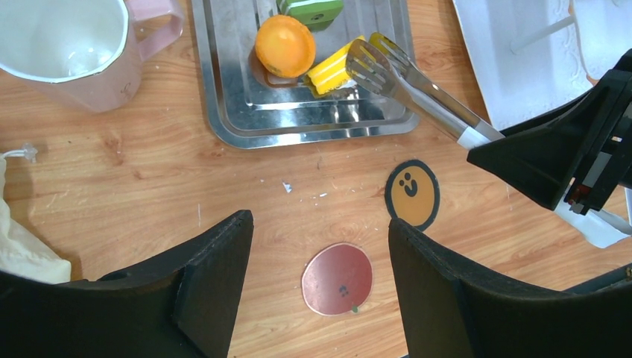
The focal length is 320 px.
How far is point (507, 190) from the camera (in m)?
0.468
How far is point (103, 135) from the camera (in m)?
0.289
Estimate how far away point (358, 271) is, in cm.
37.3
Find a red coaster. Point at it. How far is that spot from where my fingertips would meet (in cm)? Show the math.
Where the fingertips would meet: at (320, 222), depth ≈ 14.9 cm
Red coaster: at (338, 271), depth ≈ 36.4 cm
Ahead = object depth − fingertip depth = 36.4 − 14.9 = 21.5 cm
Right of the fingertips ≈ 2.0 cm
Down from the fingertips ≈ 8.3 cm
Distance = √(ahead² + right² + down²) = √(21.5² + 2.0² + 8.3²) = 23.1 cm
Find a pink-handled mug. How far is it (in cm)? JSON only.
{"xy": [71, 48], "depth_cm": 27.0}
